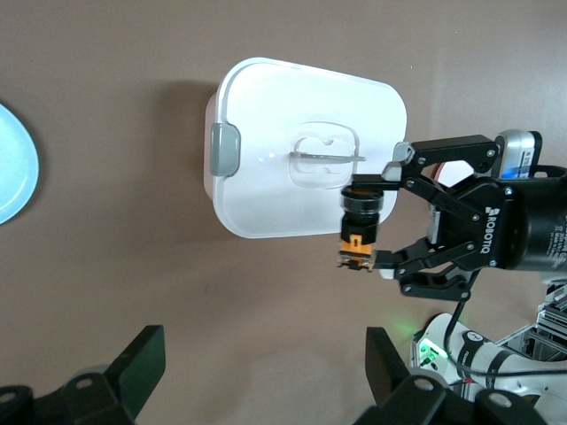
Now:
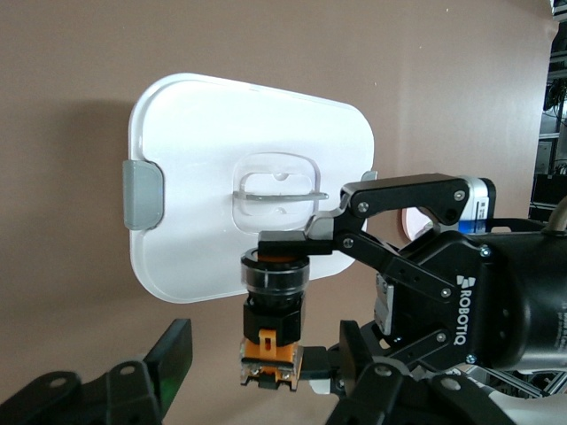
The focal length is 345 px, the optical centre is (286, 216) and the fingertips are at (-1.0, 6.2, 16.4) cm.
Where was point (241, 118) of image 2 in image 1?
[299, 93]
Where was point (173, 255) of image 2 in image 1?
[244, 198]
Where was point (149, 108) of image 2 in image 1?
[232, 83]
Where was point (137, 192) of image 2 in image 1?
[222, 147]
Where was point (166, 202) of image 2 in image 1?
[241, 156]
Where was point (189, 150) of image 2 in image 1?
[259, 117]
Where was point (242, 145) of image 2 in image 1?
[298, 115]
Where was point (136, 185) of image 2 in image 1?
[221, 142]
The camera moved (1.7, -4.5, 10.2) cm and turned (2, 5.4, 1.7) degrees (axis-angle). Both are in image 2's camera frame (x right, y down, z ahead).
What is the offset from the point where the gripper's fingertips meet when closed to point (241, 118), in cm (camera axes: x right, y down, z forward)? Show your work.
Same point in image 1: (299, 93)
Lens distortion: small, but the point shifts too little to triangulate reliably
Depth by eye: about 36.4 cm
Right of the camera = (x - centre x) * depth / focal length = (241 - 286) * 36.4 / 345 = -4.7 cm
Down from the camera = (y - centre y) * depth / focal length = (118 - 216) * 36.4 / 345 = -10.3 cm
Offset = (right, down, depth) - fingertips = (-4.7, -10.3, 36.4) - (-1.0, 6.2, 16.4) = (-3.7, -16.5, 20.0) cm
Between the fingers? no
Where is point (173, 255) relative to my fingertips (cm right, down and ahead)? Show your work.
Same point in image 1: (244, 198)
Lens distortion: small
Without the rotation = (244, 198) rotated by (-2, -5.4, -1.7) degrees = (210, 212)
Shift in y = 212 - 255 = -43 px
Pixels from centre = 212 - 216 = -4 px
Depth = (focal length * move down - pixels from centre * move ahead) / shift = (345 * (-4.5) - (-4) * 10.2) / (-43) = (-1552.5 - (-40.8)) / (-43) = -1511.7 / (-43) = 35.2 cm
Right of the camera = (x - centre x) * depth / focal length = (173 - 286) * 35.2 / 345 = -11.5 cm
Down from the camera = (y - centre y) * depth / focal length = (255 - 216) * 35.2 / 345 = 4.0 cm
Offset = (right, down, depth) - fingertips = (-11.5, 4.0, 35.2) - (-1.0, 6.2, 16.4) = (-10.5, -2.2, 18.8) cm
Between the fingers? no
